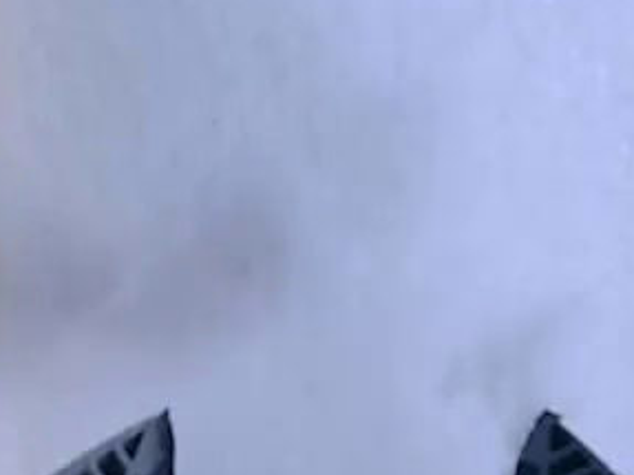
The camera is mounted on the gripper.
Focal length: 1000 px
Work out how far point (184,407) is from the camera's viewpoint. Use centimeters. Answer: 14.9 cm
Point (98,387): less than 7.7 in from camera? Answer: yes
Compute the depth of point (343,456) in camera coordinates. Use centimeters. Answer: 16.0 cm
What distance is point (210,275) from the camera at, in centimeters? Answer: 15.1 cm
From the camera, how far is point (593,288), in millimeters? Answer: 181 mm
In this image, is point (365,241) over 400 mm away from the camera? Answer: no
